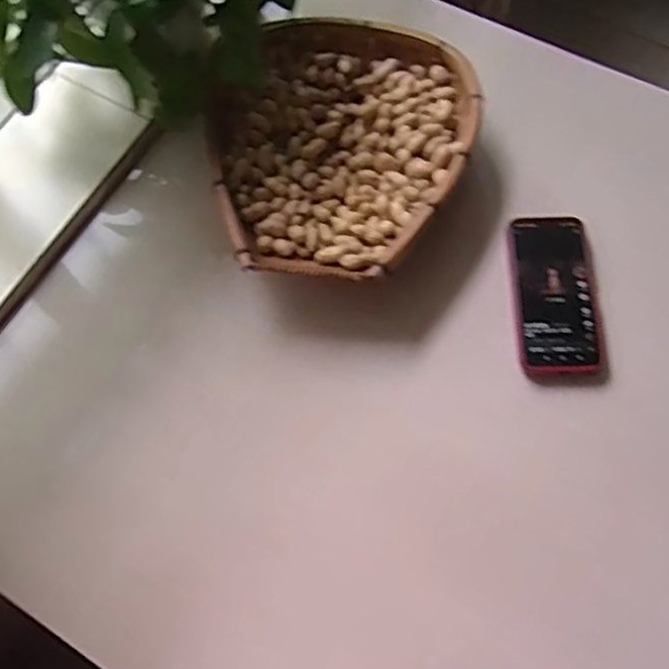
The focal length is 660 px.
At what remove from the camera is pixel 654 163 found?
0.94m

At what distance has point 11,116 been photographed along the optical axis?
0.76m

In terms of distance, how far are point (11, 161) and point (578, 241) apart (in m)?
0.63

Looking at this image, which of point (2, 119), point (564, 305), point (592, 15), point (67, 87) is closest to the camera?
point (564, 305)

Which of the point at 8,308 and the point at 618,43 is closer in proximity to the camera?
the point at 8,308

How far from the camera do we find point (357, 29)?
0.72 metres

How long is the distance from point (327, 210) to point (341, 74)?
169 mm

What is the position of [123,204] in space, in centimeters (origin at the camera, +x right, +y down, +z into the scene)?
(-32.0, -19.8, 100.3)

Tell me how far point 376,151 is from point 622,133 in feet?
1.41

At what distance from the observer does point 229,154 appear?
2.206 feet

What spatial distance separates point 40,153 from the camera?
78.9 cm

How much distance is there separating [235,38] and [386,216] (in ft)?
0.72

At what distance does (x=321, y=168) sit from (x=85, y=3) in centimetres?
26.8

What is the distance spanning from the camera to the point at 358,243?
644mm

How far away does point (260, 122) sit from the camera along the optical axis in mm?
702

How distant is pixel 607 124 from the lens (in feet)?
3.04

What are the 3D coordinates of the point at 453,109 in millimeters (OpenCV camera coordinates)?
(127, -240, 707)

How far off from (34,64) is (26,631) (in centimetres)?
62.4

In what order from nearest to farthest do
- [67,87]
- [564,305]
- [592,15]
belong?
1. [564,305]
2. [67,87]
3. [592,15]

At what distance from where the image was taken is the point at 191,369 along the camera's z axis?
0.71 meters

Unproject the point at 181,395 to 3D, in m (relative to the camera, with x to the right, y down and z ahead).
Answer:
(-0.165, 0.065, 0.709)

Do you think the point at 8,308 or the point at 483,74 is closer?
the point at 8,308
